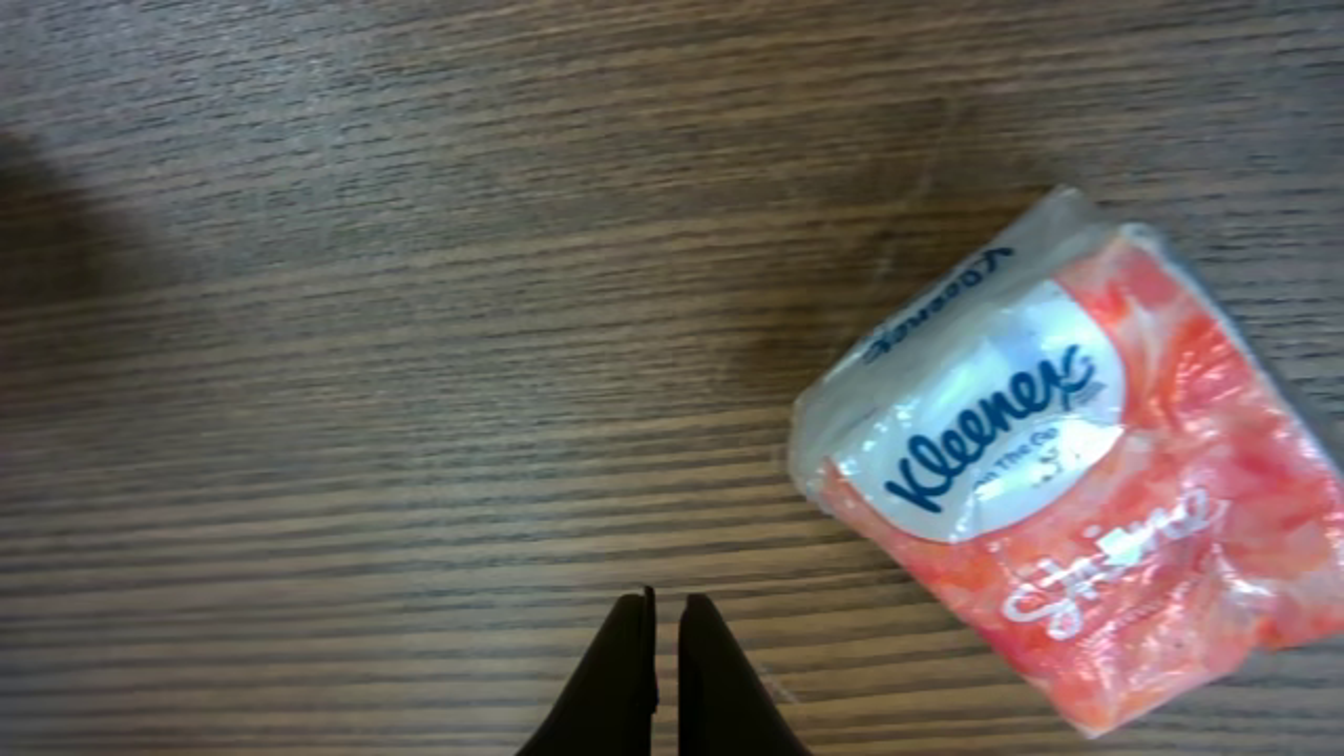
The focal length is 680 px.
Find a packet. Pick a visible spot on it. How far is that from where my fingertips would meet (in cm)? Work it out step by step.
Where the fingertips would meet: at (663, 626), depth ≈ 9.5 cm
Packet: at (1053, 433), depth ≈ 8.1 cm
Ahead = object depth - fingertip depth = 8.1 - 9.5 = -1.4 cm
Right of the fingertips ≈ 4.6 cm
Down from the fingertips ≈ -2.8 cm
Total distance = sqrt(ahead^2 + right^2 + down^2) = sqrt((-1.4)^2 + 4.6^2 + (-2.8)^2) = 5.6 cm
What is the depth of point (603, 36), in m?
0.10
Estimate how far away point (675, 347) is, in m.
0.12
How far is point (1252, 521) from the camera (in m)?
0.09
